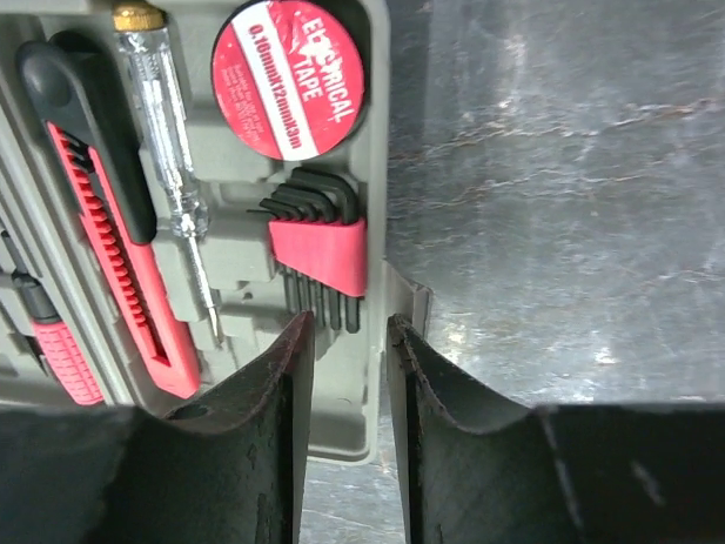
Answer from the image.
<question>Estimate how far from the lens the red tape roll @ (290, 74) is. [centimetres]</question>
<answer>12.6</answer>
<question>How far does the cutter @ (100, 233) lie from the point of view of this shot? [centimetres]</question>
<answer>16.8</answer>
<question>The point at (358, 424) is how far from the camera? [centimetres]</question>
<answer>22.7</answer>
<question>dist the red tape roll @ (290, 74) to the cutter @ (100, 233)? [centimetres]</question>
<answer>9.7</answer>
